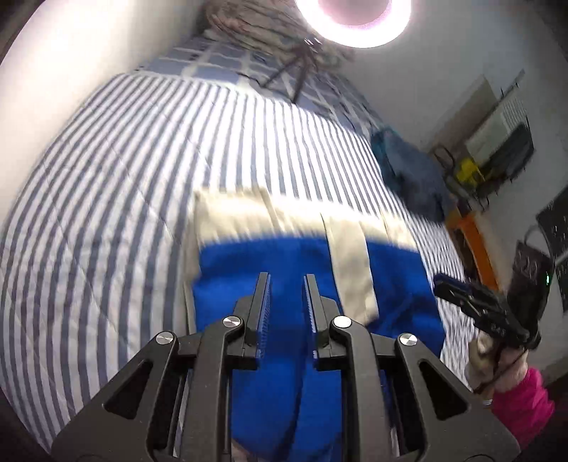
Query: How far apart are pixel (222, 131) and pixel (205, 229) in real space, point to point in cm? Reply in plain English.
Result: It's about 23.0 centimeters.
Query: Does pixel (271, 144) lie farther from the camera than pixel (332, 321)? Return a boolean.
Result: True
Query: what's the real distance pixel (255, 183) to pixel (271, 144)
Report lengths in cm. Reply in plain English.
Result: It comes to 11.6 centimeters.
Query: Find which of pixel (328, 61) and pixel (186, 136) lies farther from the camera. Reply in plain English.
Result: Pixel (328, 61).
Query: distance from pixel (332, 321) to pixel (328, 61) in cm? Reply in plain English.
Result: It's about 122.8 centimeters.
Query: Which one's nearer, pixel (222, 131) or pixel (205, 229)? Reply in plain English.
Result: That's pixel (205, 229).
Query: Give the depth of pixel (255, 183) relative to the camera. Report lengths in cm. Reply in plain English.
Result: Close to 31.3 centimeters.
